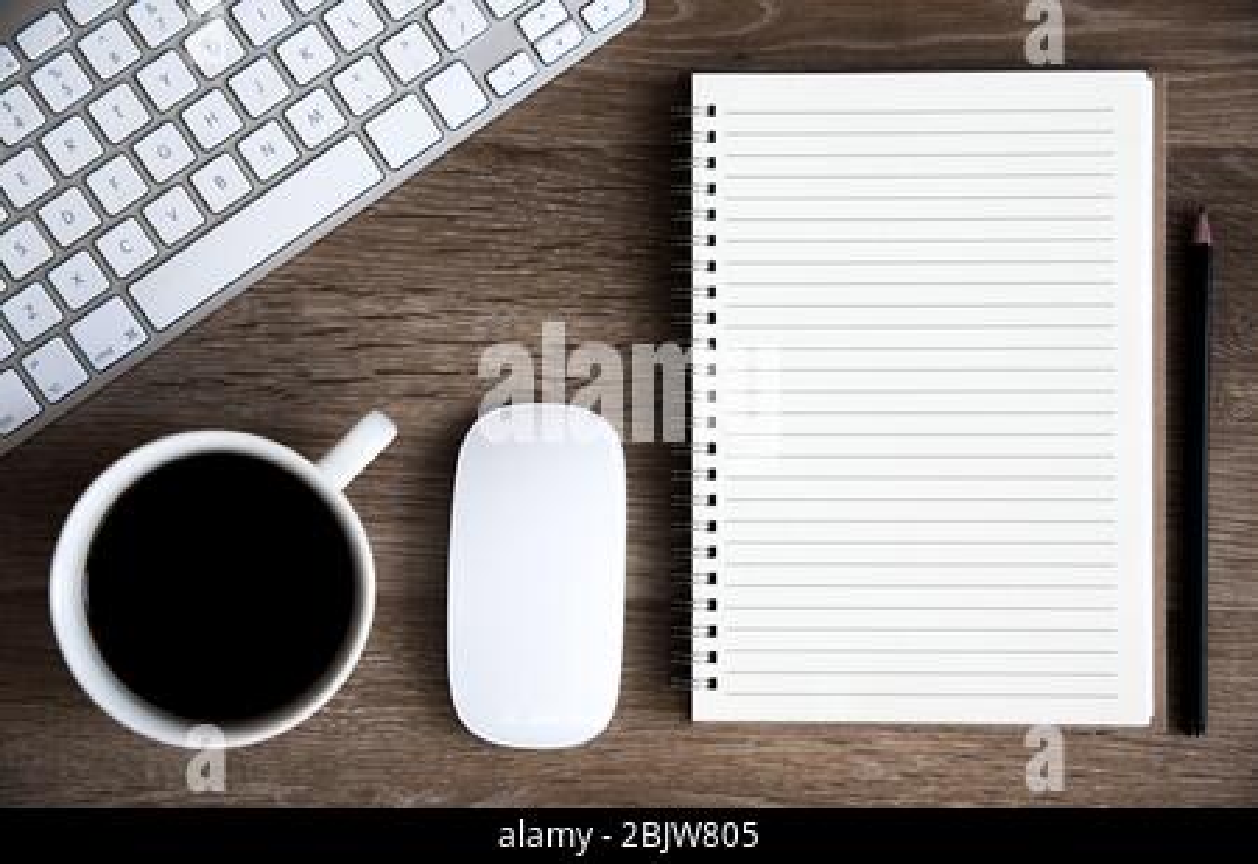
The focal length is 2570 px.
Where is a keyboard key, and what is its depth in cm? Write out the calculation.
Position in the image: (255, 233)
Edges: (143, 311), (370, 157)
Size in pixels = sqrt((370 - 143)^2 + (311 - 157)^2) = 274 px
True size: about 9.0 cm
Distance from the camera = focal length * true size / size in pixels = 2570 * 9.0 / 274 = 84.4 cm
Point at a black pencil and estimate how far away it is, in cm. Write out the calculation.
Position in the image: (1195, 479)
Edges: (1195, 731), (1200, 216)
Size in pixels = sqrt((1200 - 1195)^2 + (731 - 216)^2) = 515 px
True size: about 17.0 cm
Distance from the camera = focal length * true size / size in pixels = 2570 * 17.0 / 515 = 84.8 cm
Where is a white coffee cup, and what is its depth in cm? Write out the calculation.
Position in the image: (127, 479)
Edges: (76, 678), (395, 437)
Size in pixels = sqrt((395 - 76)^2 + (678 - 437)^2) = 400 px
True size: about 12.2 cm
Distance from the camera = focal length * true size / size in pixels = 2570 * 12.2 / 400 = 78.4 cm
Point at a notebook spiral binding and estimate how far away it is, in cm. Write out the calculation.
Position in the image: (700, 404)
Edges: (694, 107), (700, 689)
Size in pixels = sqrt((700 - 694)^2 + (689 - 107)^2) = 582 px
True size: about 19.2 cm
Distance from the camera = focal length * true size / size in pixels = 2570 * 19.2 / 582 = 84.8 cm
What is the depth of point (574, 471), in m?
0.851
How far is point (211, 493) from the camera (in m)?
0.809
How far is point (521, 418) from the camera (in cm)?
85.4
